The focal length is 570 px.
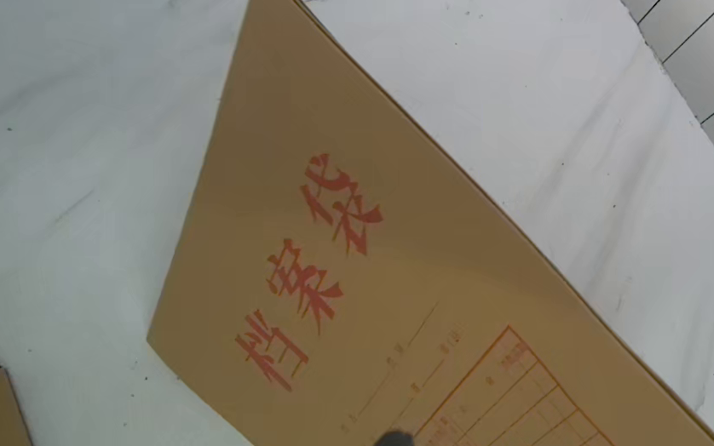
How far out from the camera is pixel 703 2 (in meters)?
0.485

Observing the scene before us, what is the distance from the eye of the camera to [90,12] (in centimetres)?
44.2

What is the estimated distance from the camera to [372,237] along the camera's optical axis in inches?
8.35

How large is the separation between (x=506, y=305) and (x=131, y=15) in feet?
1.179

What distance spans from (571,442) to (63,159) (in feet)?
1.099

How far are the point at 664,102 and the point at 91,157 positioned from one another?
1.521 feet

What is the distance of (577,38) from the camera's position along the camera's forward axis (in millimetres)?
513

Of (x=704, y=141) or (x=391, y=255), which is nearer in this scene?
(x=391, y=255)

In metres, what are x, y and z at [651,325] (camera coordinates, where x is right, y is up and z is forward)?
(0.235, -0.083, 0.436)

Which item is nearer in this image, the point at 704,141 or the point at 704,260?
the point at 704,260

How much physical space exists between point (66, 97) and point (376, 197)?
0.290 m

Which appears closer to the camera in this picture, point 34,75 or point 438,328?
point 438,328

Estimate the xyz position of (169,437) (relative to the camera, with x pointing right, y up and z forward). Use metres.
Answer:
(-0.088, -0.102, 0.377)

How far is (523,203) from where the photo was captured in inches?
17.71

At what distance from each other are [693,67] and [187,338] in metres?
0.505

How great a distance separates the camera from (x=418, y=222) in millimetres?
193

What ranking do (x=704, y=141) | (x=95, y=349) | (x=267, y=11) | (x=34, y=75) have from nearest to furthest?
(x=267, y=11), (x=95, y=349), (x=34, y=75), (x=704, y=141)

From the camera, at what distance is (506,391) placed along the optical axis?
208 mm

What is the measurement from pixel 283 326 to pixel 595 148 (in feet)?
1.054

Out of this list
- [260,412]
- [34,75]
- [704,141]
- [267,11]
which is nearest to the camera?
[267,11]

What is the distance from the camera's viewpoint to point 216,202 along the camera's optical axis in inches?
10.51

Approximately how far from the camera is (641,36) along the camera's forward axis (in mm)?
531

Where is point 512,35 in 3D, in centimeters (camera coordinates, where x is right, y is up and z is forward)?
(13.9, 16.0, 50.1)
